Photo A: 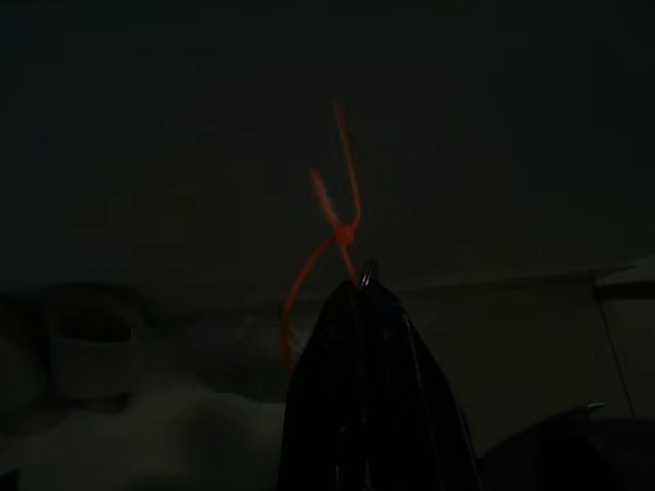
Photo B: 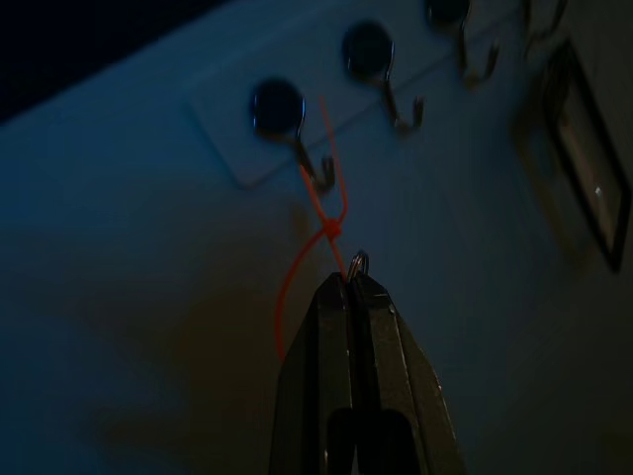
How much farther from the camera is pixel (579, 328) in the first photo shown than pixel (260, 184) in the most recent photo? 650 mm
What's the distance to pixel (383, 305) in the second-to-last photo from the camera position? around 92 mm
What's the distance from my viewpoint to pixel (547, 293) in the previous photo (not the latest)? around 801 mm
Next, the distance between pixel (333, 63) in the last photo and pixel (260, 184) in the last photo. around 52 mm
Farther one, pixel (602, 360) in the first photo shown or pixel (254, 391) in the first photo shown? pixel (602, 360) in the first photo shown
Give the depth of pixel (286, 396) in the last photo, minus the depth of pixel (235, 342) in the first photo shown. -560 mm
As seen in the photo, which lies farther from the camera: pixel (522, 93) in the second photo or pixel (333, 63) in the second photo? pixel (522, 93) in the second photo
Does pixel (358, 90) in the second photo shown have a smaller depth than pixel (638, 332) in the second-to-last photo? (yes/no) yes
